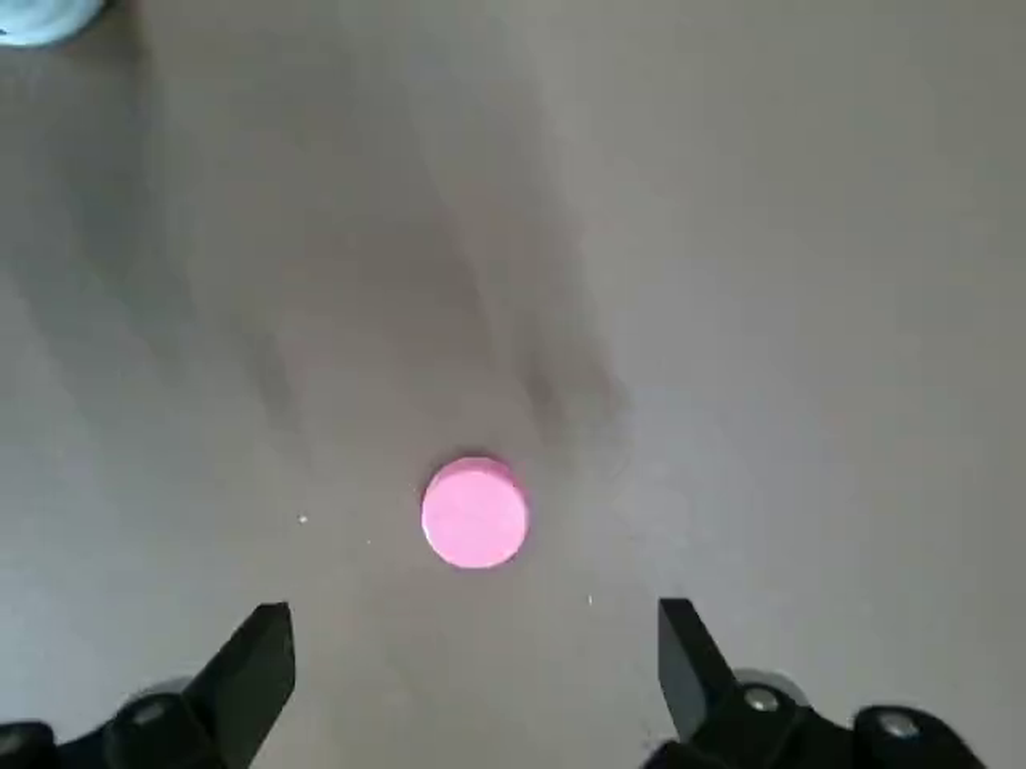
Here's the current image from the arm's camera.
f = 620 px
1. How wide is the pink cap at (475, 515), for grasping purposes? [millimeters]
Approximately 39 millimeters.
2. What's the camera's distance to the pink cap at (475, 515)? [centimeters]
About 22.4 centimeters.
